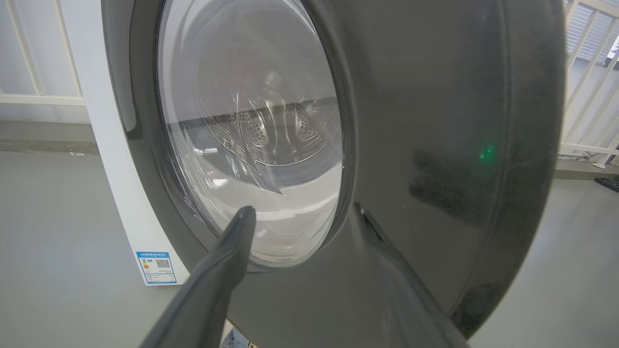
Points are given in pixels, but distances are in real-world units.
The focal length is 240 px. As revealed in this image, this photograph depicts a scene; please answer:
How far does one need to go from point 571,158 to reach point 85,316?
270.3 centimetres

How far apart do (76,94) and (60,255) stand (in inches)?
32.65

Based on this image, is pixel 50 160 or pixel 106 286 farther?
pixel 50 160

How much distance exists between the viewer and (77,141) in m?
1.065

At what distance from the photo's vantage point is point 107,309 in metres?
0.499

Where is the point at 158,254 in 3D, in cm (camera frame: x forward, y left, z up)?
(49.9, 31.6, -17.8)

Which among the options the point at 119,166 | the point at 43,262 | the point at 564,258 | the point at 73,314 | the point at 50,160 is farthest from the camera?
the point at 50,160

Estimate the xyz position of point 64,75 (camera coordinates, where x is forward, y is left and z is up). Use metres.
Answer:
(1.008, 1.090, 0.423)

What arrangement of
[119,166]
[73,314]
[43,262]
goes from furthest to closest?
[43,262]
[73,314]
[119,166]

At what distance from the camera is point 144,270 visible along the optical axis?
20.40 inches

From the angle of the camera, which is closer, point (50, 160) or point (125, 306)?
point (125, 306)

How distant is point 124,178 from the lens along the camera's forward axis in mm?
409

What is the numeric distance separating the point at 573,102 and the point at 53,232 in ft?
8.499

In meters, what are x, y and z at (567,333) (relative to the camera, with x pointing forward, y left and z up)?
(0.562, -0.658, -0.416)

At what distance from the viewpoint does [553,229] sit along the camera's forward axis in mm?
991

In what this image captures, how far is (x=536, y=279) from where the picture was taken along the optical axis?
727 mm

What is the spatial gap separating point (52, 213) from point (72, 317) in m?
0.452

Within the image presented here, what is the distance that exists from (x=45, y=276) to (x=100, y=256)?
11.6 centimetres

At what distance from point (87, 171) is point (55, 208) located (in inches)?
10.46

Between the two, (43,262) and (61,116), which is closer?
(43,262)

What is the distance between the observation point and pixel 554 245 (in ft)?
2.937

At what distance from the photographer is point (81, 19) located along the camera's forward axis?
0.296 m

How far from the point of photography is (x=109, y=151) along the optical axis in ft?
1.258
